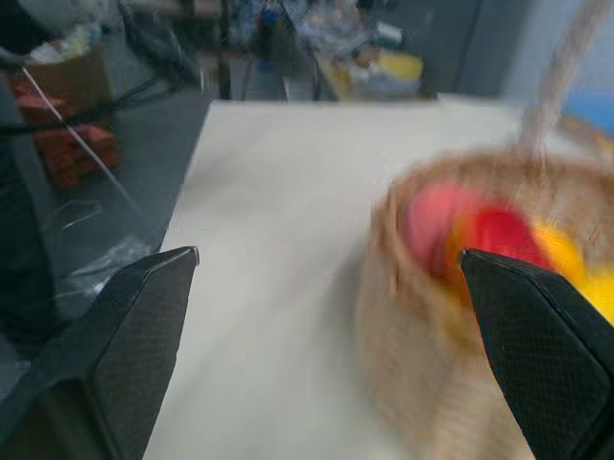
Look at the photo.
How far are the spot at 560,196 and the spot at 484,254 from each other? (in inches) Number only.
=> 9.2
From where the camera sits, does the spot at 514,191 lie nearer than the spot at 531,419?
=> no
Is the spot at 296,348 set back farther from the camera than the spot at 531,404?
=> yes
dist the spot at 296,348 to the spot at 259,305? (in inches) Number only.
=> 1.8
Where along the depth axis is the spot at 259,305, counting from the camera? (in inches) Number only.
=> 11.0
